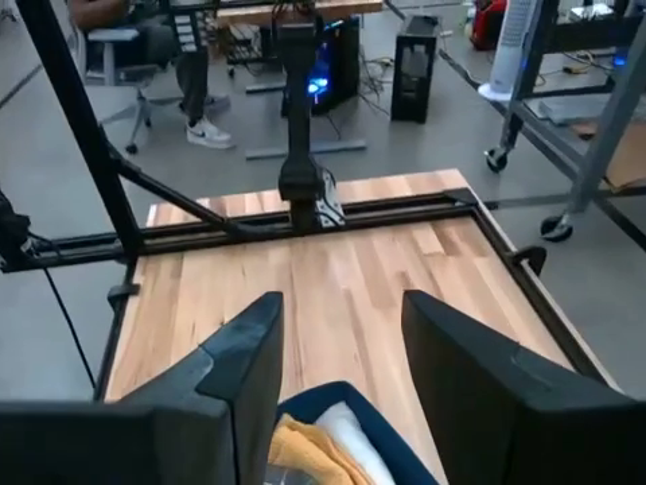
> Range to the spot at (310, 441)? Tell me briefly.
Maybe 49.4 centimetres.
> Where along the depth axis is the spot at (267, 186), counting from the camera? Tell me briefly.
I'd say 240.3 centimetres.
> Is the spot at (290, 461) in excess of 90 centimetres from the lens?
Nope
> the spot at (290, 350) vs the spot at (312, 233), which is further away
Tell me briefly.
It's the spot at (312, 233).
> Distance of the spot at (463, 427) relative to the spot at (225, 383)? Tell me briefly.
About 4.3 centimetres.
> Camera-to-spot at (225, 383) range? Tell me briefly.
I'd say 6.1 centimetres.
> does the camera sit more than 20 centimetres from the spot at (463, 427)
Nope
